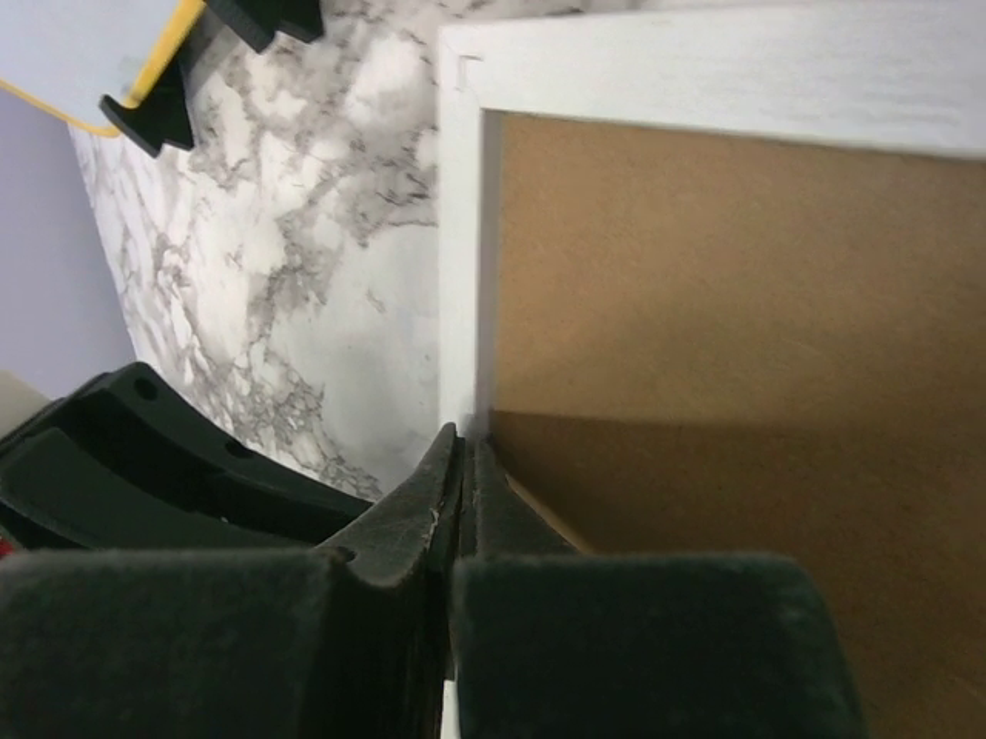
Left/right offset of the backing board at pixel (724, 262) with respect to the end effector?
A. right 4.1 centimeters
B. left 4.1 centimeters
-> A
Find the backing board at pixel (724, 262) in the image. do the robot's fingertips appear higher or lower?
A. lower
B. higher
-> A
